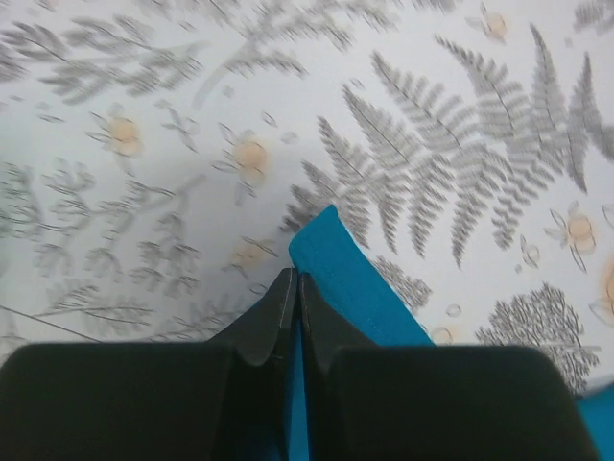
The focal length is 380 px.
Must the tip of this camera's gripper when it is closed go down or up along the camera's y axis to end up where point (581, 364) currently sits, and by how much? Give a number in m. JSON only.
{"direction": "down", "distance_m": 0.043}

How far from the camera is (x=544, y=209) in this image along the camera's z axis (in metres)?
0.17

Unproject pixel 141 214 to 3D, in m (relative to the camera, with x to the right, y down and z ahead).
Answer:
(-0.072, -0.009, 0.170)

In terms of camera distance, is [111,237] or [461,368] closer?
[461,368]

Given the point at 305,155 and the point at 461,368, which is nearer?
the point at 461,368

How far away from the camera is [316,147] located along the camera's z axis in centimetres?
16.9

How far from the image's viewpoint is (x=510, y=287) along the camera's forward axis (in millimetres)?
173

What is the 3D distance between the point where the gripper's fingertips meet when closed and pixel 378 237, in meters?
0.05

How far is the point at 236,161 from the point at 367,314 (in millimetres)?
89

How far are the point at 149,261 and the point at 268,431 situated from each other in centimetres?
12.9

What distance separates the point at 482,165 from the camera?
0.556 ft

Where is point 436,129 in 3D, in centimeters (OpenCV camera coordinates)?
(6.1, -4.7, 16.9)

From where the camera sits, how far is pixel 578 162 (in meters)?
0.17

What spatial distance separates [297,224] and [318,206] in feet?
0.04

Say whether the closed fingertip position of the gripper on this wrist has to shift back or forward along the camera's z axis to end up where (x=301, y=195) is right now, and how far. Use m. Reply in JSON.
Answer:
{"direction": "forward", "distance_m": 0.021}

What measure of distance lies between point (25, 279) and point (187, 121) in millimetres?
105

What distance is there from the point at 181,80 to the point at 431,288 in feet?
0.48

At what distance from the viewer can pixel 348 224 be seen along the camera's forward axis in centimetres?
17.1

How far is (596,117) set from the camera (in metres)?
0.17

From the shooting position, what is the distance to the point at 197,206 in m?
0.17

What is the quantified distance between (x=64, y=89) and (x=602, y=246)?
0.838 feet

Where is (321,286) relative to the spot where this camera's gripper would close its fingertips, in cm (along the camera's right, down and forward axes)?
(1.1, 0.4, 1.2)

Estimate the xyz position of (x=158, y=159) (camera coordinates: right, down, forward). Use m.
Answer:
(-0.063, -0.033, 0.169)

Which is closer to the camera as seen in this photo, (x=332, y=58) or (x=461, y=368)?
(x=461, y=368)

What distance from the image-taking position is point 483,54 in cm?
16.7
